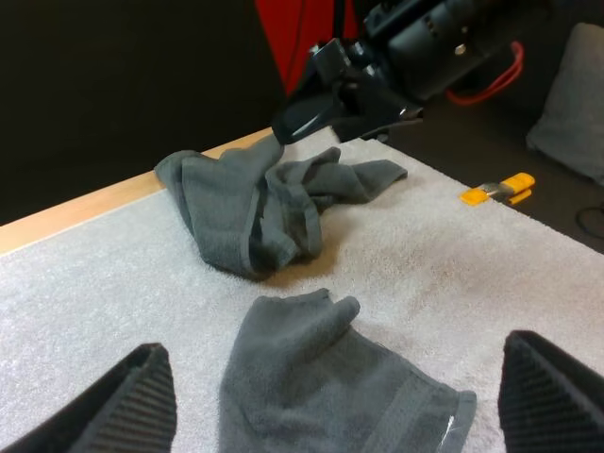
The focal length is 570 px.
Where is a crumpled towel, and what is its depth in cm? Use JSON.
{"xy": [255, 208], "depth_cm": 65.1}
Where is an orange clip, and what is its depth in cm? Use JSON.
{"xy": [495, 191], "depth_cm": 78.7}
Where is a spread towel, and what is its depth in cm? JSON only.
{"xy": [321, 387], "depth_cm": 50.7}
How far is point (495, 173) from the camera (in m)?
1.272
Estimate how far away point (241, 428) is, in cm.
47.1
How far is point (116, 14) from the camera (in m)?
1.091
